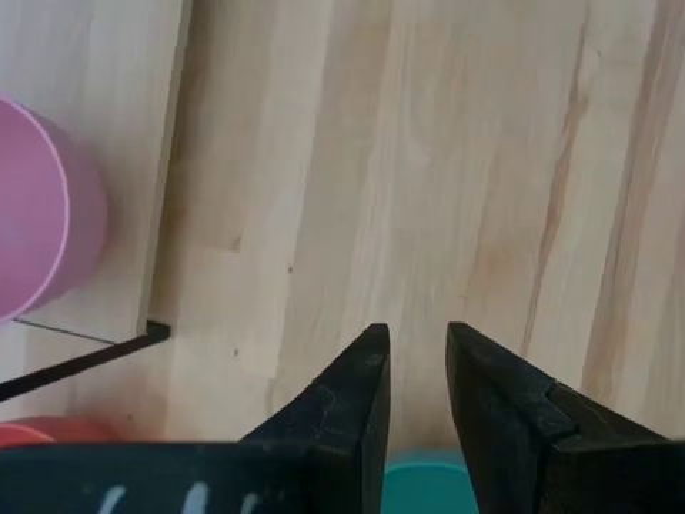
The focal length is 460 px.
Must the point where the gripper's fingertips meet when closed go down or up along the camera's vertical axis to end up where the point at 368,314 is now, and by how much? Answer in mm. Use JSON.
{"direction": "down", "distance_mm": 26}

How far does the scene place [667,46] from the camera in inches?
12.20

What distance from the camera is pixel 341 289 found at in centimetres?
37.0

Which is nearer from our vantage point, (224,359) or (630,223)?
(630,223)

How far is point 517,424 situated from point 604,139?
0.326 m

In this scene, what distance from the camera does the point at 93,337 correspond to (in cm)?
37.0

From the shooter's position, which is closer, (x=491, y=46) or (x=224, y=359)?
(x=491, y=46)

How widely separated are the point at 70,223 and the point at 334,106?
0.200m

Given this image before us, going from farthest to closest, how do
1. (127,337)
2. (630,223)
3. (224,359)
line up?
1. (224,359)
2. (127,337)
3. (630,223)

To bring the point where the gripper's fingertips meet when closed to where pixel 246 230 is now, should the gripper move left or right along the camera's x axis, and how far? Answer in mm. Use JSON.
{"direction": "left", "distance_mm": 97}

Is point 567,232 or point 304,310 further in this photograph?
point 304,310

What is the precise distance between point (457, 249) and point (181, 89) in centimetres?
26.2

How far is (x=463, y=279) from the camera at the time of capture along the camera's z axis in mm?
348

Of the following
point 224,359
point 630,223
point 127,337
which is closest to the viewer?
point 630,223

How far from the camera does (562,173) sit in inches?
12.94

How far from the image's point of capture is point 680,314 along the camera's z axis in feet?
1.028

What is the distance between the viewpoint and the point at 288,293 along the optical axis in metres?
0.380

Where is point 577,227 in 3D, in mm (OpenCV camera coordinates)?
(174, -22, 328)

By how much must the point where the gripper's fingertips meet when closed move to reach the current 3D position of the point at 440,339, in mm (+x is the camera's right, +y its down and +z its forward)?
(57, 44, 245)

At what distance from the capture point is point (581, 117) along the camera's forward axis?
0.325m

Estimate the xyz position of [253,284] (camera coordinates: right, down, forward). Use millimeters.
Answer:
(-72, 23, 387)

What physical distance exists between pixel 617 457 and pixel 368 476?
0.034m

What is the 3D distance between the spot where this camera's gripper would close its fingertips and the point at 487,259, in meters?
0.253

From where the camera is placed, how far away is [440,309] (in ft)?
1.158

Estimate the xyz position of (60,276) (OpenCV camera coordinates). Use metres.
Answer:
(-0.173, 0.012, 0.298)

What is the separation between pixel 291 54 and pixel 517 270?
245 mm

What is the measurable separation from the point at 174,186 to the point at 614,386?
383 mm
